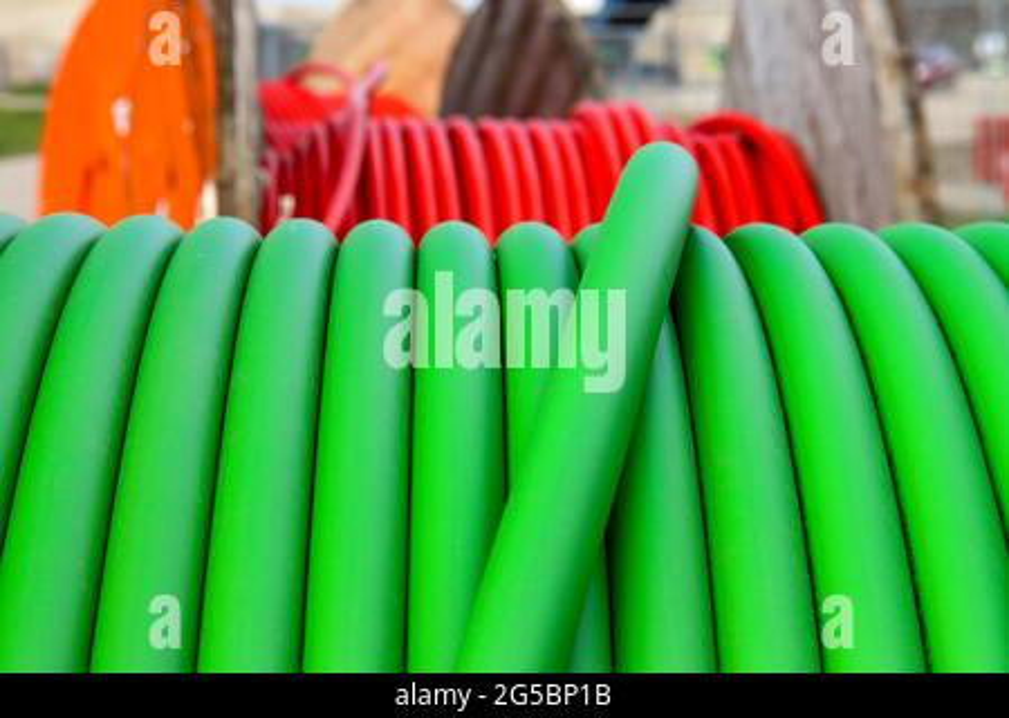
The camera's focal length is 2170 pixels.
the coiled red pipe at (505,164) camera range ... 3343 mm
